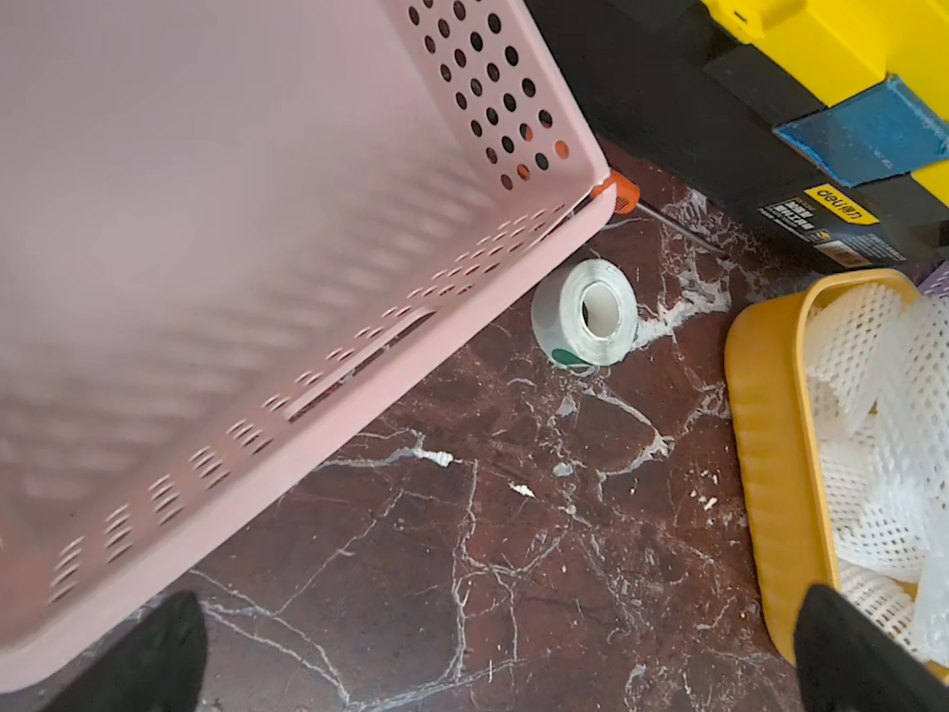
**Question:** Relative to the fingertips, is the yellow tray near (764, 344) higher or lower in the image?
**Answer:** higher

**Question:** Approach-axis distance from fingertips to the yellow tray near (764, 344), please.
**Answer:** about 9.7 inches

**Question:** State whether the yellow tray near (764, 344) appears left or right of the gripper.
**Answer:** right

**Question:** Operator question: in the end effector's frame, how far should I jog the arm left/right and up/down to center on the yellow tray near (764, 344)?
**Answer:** right: 6.4 inches; down: 4.5 inches

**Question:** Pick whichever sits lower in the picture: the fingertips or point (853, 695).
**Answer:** point (853, 695)

